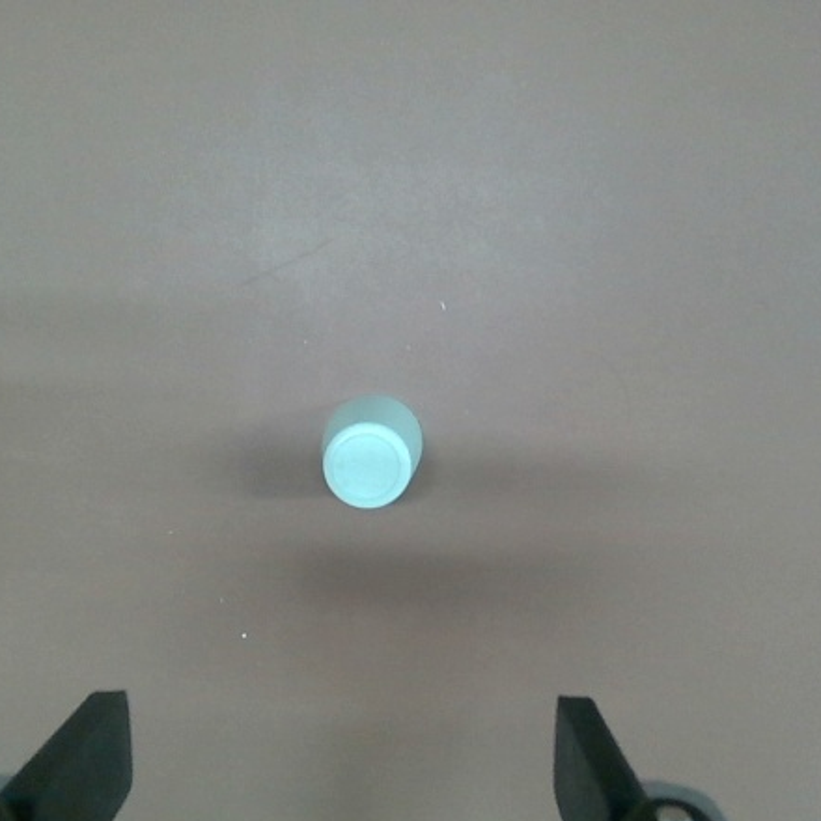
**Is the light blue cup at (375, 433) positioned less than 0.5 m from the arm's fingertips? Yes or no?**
Yes.

